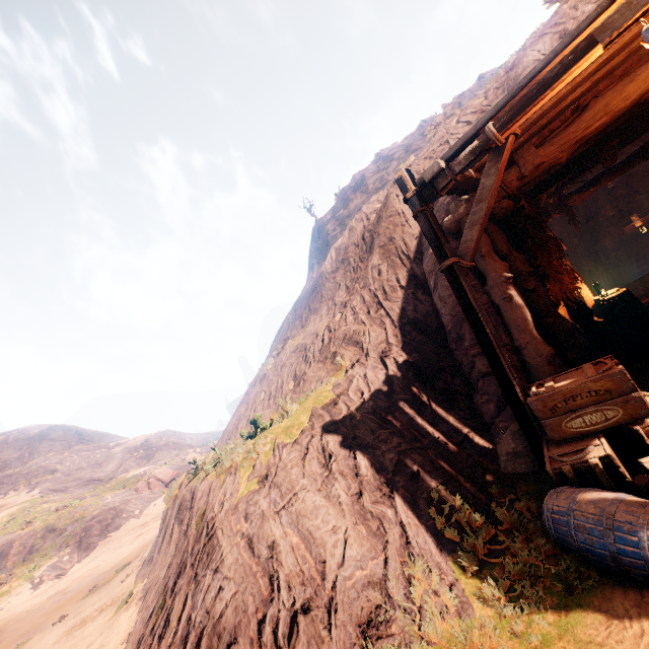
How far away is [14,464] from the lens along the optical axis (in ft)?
169

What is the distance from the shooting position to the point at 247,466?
18.8 ft

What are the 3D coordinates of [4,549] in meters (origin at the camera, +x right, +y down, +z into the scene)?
(-25.05, 17.59, 25.41)

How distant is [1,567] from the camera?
23.7 metres

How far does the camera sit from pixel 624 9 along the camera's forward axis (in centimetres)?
310

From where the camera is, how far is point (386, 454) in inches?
204

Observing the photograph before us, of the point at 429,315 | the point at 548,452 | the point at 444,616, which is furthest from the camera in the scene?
the point at 429,315

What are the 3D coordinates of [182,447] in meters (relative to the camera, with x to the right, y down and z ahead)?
(-25.38, 21.95, 57.81)

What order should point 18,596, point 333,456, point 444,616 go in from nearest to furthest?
point 444,616
point 333,456
point 18,596

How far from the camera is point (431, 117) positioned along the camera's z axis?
35.8 metres

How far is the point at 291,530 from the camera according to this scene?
4.31 meters

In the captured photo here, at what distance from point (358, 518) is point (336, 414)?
6.52ft

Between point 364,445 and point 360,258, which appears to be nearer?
point 364,445

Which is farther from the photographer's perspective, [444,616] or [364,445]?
[364,445]

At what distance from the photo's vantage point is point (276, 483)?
16.7 feet

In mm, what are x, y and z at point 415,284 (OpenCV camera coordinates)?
(2301, -1015, 8227)

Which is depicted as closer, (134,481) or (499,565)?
(499,565)

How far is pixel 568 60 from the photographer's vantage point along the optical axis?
3.43 m

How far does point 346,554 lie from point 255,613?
3.85 ft

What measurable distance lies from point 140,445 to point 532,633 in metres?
67.2

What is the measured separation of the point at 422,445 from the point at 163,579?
659 centimetres

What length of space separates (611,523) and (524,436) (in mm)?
1907

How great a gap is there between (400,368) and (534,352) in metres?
2.55
